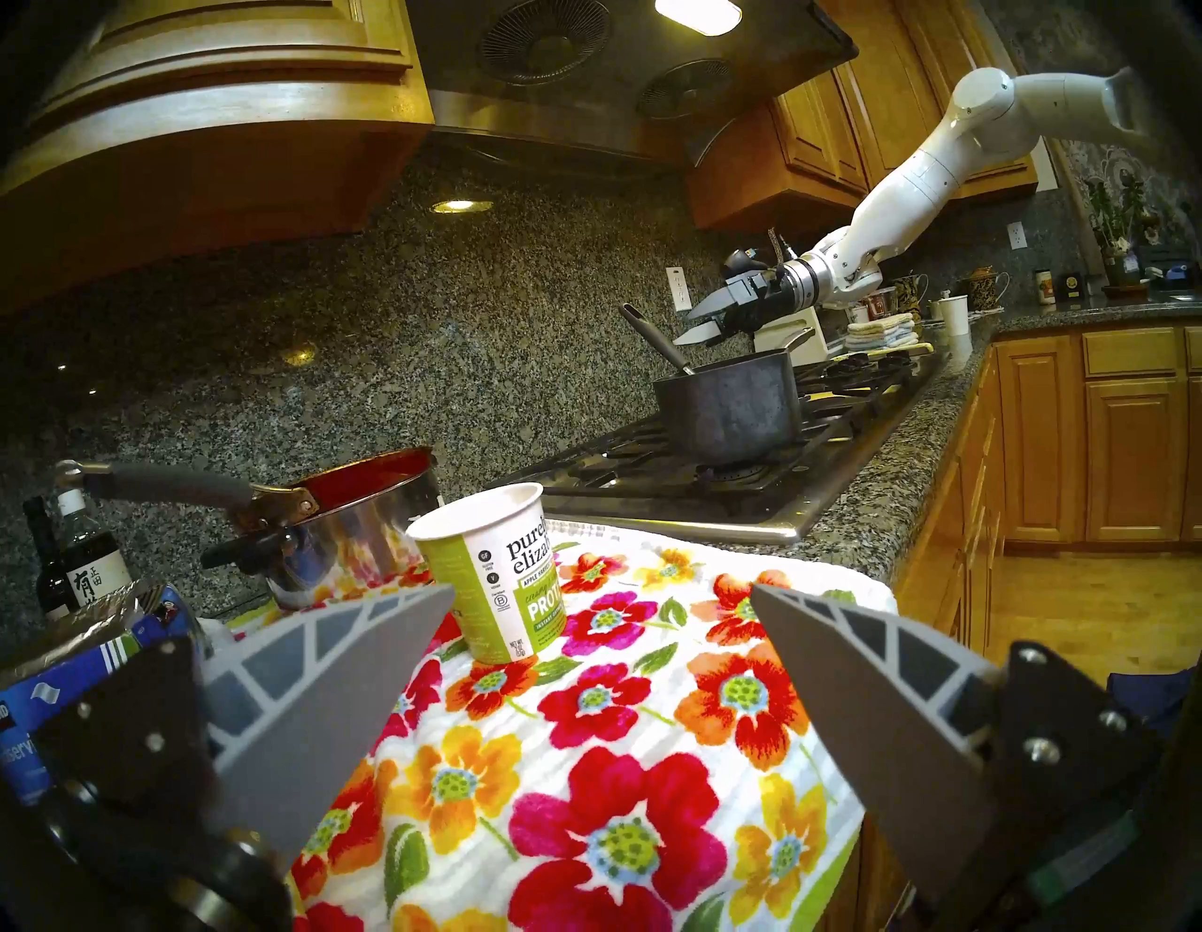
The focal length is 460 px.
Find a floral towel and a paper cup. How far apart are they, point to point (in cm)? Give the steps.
Floral towel: pixel (640, 774), depth ≈ 16.9 cm
Paper cup: pixel (486, 545), depth ≈ 25.1 cm
Difference across the image ≈ 11.1 cm
Depth difference = 25.1 - 16.9 = 8.2 cm
Total distance = sqrt(difference across the image^2 + depth difference^2) = sqrt(11.1^2 + 8.2^2) = 13.8 cm
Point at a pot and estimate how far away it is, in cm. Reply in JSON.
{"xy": [327, 535], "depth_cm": 36.5}
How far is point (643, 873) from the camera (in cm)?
13.2
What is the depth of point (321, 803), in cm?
6.3
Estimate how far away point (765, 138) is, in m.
1.011
